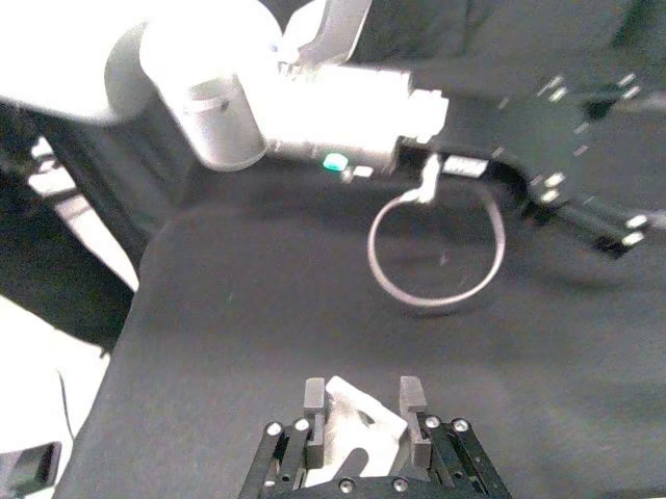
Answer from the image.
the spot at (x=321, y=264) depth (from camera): 31.7 cm
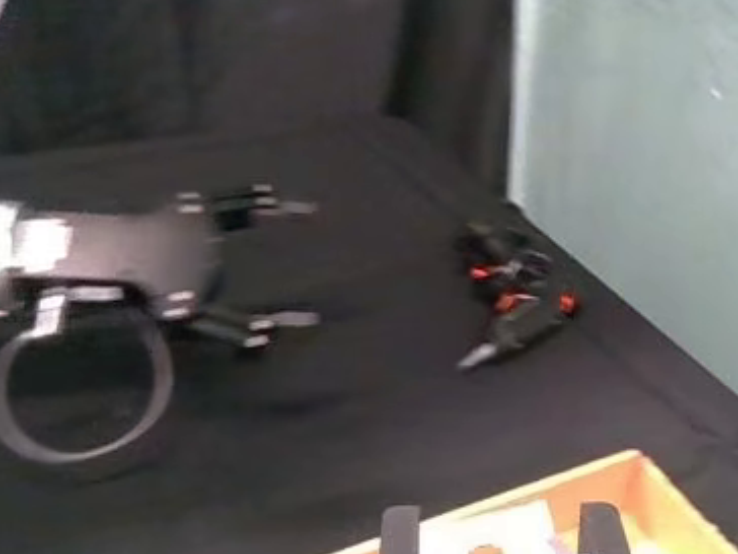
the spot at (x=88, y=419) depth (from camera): 48.2 cm
